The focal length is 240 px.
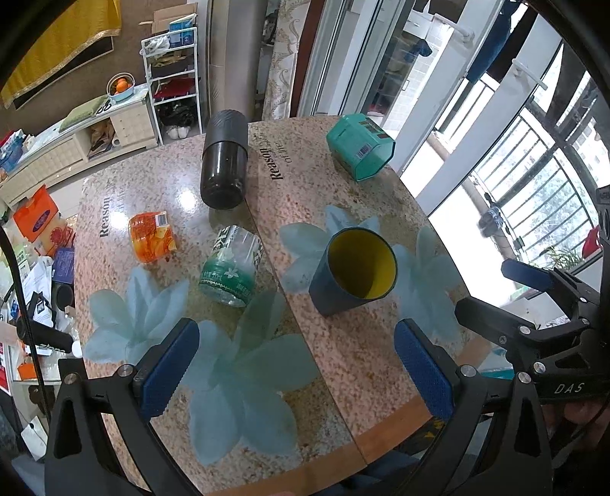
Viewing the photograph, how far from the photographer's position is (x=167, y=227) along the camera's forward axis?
0.261 metres

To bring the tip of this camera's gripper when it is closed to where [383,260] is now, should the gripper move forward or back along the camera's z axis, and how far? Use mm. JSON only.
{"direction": "forward", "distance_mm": 108}

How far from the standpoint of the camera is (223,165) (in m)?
0.302

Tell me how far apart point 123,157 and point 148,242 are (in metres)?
1.658

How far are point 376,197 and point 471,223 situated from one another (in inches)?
75.15

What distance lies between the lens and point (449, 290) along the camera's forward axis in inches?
14.23

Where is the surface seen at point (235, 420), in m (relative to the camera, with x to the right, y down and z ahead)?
(-0.079, 0.204, 0.225)

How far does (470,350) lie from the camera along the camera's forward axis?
0.316 meters

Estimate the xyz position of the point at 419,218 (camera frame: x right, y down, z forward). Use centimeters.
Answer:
(24.0, -7.0, 42.1)

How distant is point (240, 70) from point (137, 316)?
1.515 m

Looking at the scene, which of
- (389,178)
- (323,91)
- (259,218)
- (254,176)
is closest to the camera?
(259,218)

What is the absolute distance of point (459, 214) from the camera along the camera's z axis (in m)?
1.702

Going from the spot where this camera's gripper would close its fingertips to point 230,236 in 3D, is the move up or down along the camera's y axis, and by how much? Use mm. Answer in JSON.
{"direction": "up", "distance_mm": 54}

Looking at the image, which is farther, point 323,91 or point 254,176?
point 323,91

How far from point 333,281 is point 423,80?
1916 mm

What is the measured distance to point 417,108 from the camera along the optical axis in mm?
637

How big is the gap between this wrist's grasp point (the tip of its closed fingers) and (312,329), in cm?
17.7

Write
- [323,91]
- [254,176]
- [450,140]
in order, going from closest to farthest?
[254,176] < [323,91] < [450,140]

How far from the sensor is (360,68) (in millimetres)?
840

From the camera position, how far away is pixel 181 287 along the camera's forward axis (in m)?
0.285

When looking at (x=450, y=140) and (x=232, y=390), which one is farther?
(x=450, y=140)

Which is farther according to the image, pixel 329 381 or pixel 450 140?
pixel 450 140

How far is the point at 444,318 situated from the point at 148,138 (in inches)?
72.95

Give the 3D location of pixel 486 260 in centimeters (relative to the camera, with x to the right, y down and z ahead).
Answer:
(160.6, 6.1, 154.8)

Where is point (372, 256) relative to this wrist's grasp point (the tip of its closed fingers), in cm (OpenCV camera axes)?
(8.0, -3.1, 11.9)

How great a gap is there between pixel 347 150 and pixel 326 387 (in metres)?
0.370

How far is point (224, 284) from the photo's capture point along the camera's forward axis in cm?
23.6
